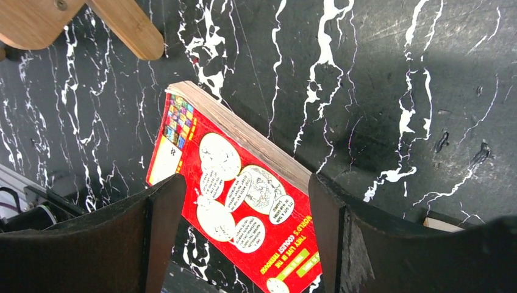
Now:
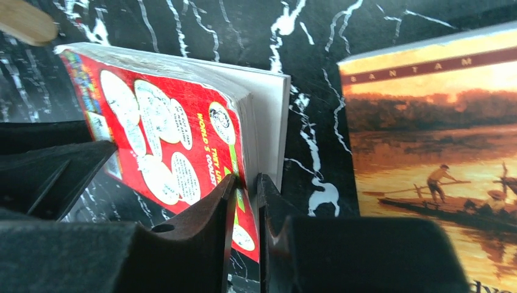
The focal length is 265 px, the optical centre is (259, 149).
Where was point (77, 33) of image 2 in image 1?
[187, 66]
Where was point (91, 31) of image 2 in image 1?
[205, 74]
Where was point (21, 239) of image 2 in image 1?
on the gripper
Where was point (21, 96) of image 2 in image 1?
[65, 63]
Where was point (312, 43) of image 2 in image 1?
[405, 195]
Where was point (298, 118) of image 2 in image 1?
hidden
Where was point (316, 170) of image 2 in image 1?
hidden
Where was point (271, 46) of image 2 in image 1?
[374, 181]
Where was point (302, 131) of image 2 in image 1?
hidden
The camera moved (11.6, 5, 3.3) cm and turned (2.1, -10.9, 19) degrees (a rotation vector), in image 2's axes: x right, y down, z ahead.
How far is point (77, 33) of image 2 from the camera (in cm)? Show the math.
Match in image 1: (187, 66)
Lens distortion: small
With the camera's turn undone = (187, 66) rotated by (-2.1, 10.9, -19) degrees = (218, 98)
Shift in x = 218 − 77 = 141 px
Pixels from centre = 218 − 259 = -41 px
Depth = (focal length × move right − pixels from centre × move ahead) ÷ shift = (265 × 11.6 − (-41) × 3.3) ÷ 141 = (3074 − (-135.3)) ÷ 141 = 3209.3 ÷ 141 = 22.8 cm
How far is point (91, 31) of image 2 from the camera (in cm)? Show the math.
Match in image 1: (205, 74)
Lens distortion: small
With the camera's turn undone = (205, 74) rotated by (-2.1, 10.9, -19) degrees = (236, 99)
Shift in x = 236 − 91 = 145 px
Pixels from centre = 236 − 259 = -23 px
Depth = (focal length × move right − pixels from centre × move ahead) ÷ shift = (265 × 11.6 − (-23) × 3.3) ÷ 145 = (3074 − (-75.9)) ÷ 145 = 3149.9 ÷ 145 = 21.7 cm
